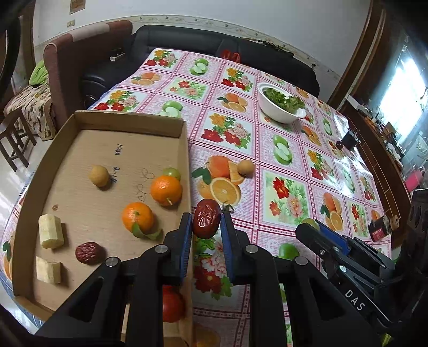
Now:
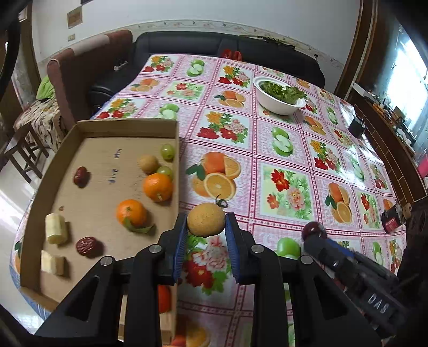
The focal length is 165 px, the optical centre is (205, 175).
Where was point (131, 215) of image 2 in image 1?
[140, 220]
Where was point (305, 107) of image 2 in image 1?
[304, 117]
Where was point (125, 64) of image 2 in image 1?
[122, 55]
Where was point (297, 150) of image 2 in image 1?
[296, 159]
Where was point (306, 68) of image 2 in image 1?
[303, 76]
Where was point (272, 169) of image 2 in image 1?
[273, 177]
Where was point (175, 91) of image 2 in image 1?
[178, 88]
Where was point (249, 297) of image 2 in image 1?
hidden
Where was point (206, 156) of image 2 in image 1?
[211, 159]
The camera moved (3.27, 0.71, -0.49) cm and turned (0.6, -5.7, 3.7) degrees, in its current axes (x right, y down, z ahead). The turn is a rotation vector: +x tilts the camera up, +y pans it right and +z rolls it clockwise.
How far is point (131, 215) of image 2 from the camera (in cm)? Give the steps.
In image 1: (140, 220)
Lens distortion: too large to triangulate
Depth ~ 15.9 cm
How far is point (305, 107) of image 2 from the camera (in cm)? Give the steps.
In image 1: (304, 117)
Lens distortion: too large to triangulate
Depth ~ 42.3 cm
